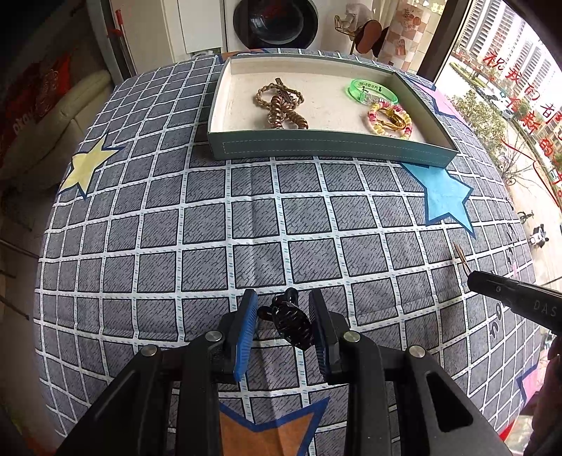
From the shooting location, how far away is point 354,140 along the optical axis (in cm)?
18.0

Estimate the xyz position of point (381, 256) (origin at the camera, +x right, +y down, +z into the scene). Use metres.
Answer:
(0.081, 0.014, 0.167)

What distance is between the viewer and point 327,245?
0.552ft

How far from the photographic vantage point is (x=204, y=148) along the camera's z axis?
201 millimetres

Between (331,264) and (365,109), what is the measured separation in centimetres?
22.1

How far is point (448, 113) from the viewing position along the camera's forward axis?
29.1 cm

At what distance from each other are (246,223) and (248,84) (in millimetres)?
227

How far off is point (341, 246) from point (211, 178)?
128mm

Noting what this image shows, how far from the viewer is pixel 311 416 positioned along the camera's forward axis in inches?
4.64

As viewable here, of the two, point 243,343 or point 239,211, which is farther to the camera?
point 239,211

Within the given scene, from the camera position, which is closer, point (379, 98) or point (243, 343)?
point (243, 343)

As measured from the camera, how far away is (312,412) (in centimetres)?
11.9

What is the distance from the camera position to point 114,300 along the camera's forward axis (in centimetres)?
13.8

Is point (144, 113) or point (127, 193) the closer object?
point (127, 193)

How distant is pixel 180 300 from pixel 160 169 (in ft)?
0.45

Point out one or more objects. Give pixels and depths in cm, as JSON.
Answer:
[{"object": "tray", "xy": [330, 147], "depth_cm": 19.0}]

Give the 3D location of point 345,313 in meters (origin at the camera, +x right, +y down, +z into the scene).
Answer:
(0.046, 0.054, 0.149)

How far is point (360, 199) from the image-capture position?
0.19 m
